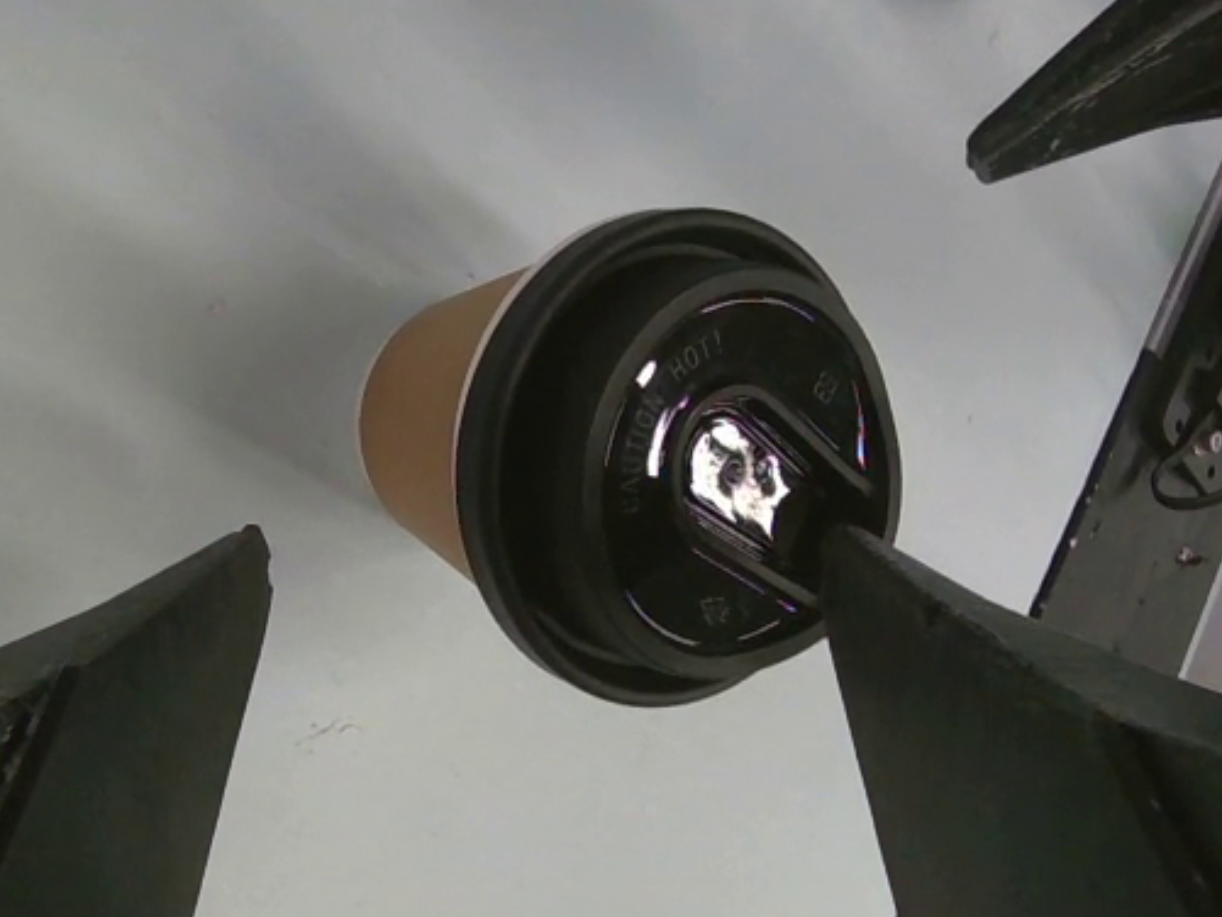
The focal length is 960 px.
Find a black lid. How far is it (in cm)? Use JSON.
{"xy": [676, 418], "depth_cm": 15.1}
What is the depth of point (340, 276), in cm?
23.3
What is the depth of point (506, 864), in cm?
27.0
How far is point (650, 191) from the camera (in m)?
0.28
